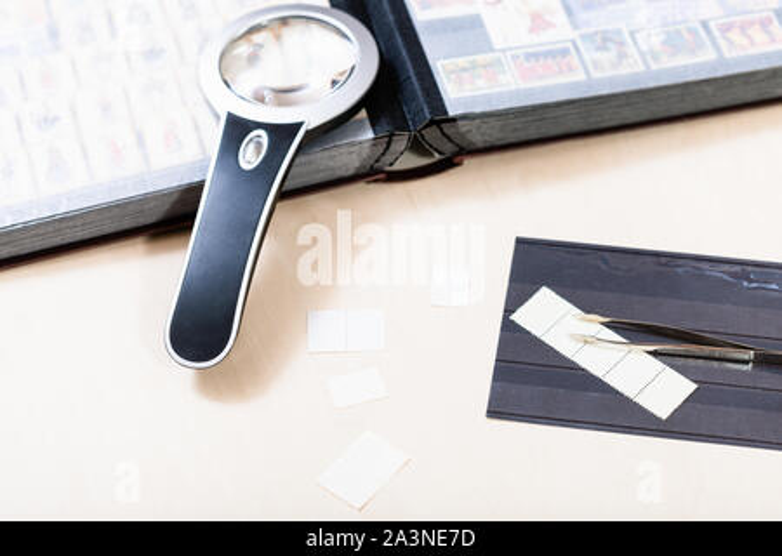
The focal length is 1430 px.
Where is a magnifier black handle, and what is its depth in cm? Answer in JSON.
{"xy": [228, 237], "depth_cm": 63.8}
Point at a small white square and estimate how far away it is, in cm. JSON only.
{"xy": [364, 469], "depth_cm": 61.6}
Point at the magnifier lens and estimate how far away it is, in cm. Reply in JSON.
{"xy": [289, 61], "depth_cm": 68.8}
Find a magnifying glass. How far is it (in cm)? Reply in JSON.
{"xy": [258, 152], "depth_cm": 65.2}
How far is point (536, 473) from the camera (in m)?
0.617
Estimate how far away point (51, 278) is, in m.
0.664
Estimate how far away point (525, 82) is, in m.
0.697
